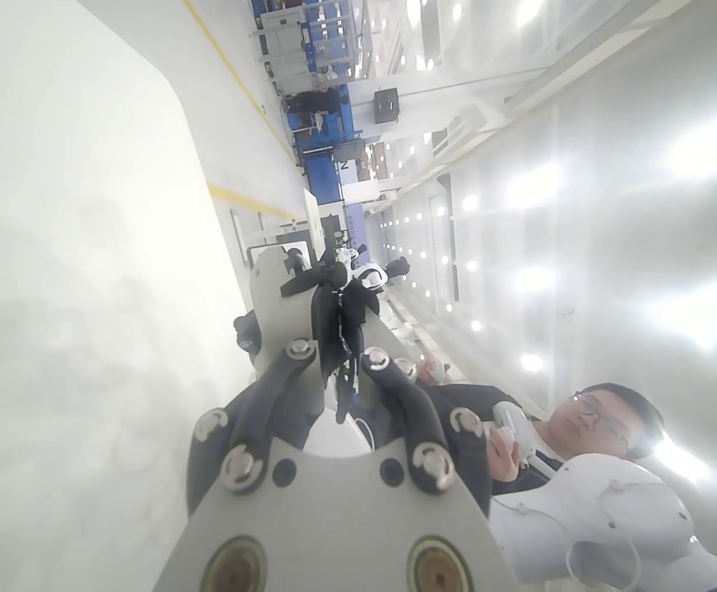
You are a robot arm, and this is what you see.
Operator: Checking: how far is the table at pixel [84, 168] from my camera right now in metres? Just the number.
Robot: 0.259
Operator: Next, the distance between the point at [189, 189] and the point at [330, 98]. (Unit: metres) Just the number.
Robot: 5.414
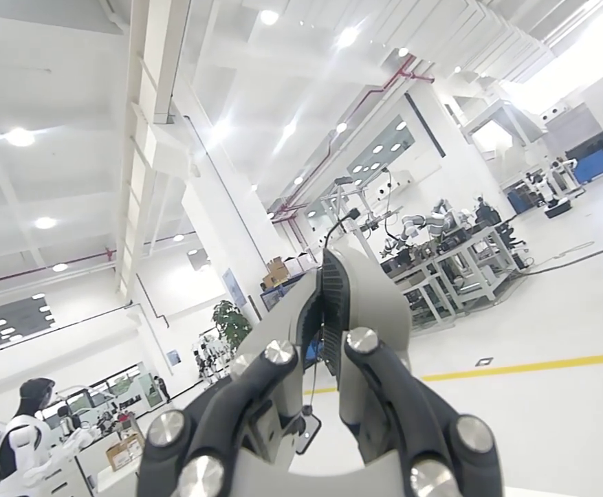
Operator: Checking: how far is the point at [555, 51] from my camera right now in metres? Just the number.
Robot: 5.570
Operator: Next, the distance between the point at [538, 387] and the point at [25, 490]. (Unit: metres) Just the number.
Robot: 3.323
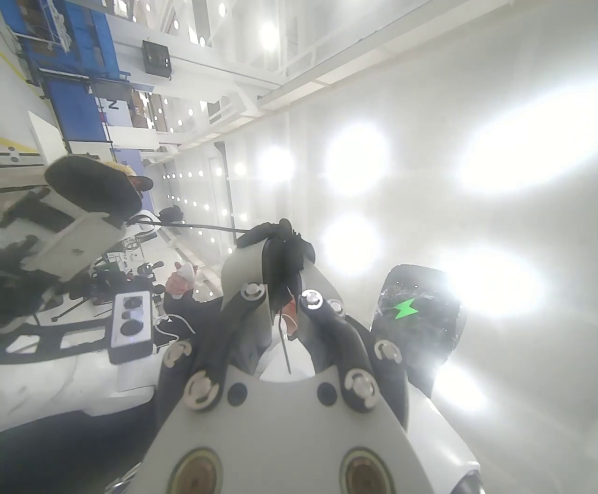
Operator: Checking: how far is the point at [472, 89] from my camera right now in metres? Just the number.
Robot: 3.021
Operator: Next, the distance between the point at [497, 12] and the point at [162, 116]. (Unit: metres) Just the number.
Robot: 6.760
